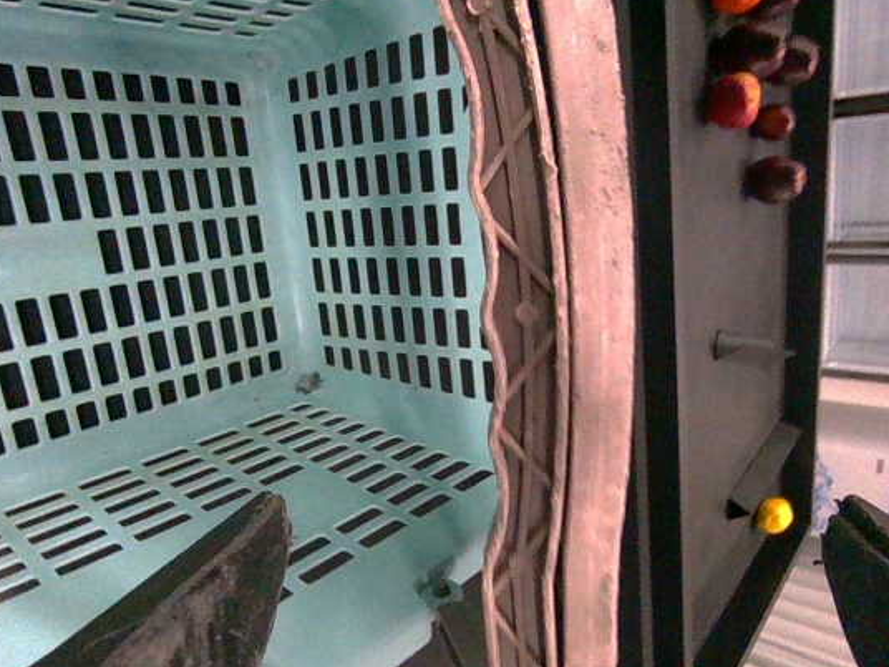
<question>What's the lateral misalignment of the basket at (x=130, y=218) relative to the jaws? Report lengths in inches. Roughly is fine. Don't use digits.</question>
<answer>left by eight inches</answer>
<question>Project the fingertip-to-basket at (x=130, y=218) vector onto the approach axis: how long is it? Report lengths in inches. Roughly is fine. Don't use digits.</question>
<answer>ten inches</answer>
